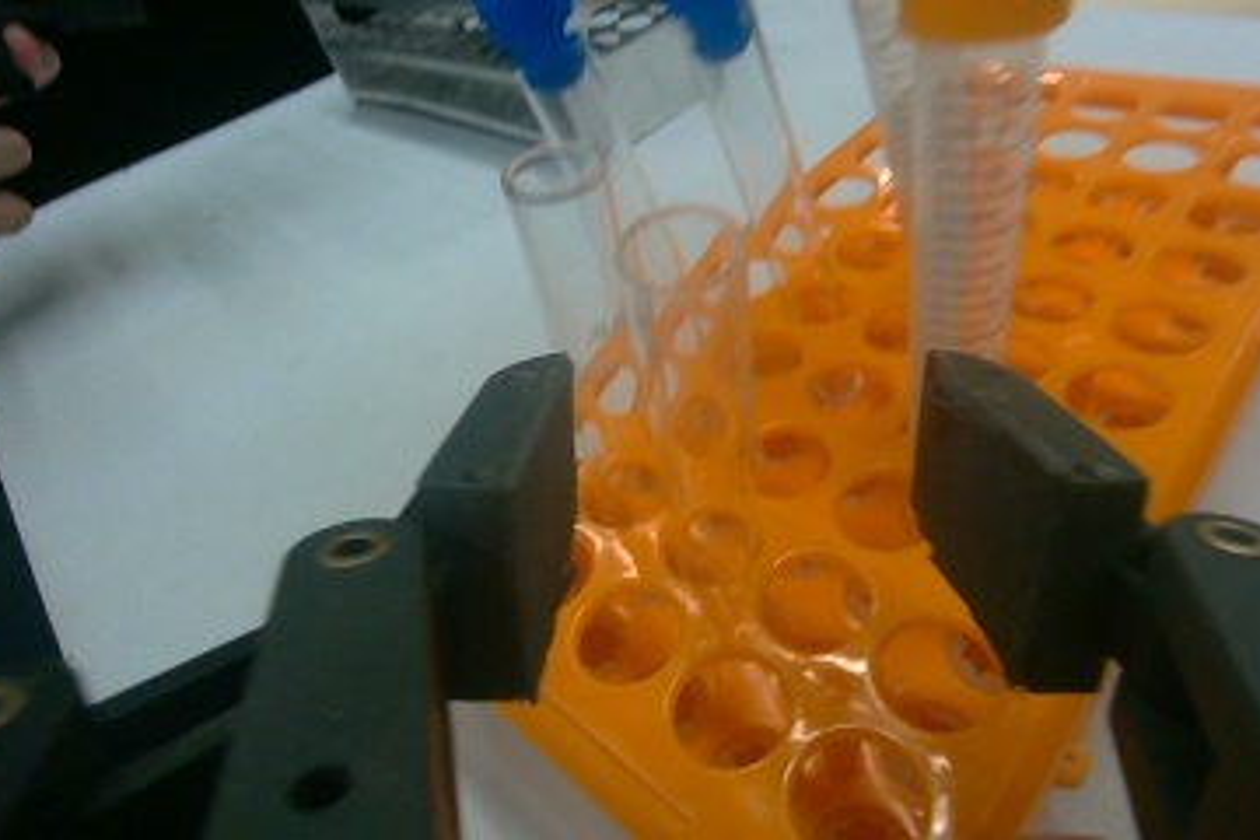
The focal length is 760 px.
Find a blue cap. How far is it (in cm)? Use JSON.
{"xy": [551, 40], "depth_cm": 13.4}
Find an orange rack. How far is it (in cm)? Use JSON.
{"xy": [824, 722], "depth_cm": 11.2}
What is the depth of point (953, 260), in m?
0.117
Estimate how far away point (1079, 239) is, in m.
0.181
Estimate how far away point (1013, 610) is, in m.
0.081
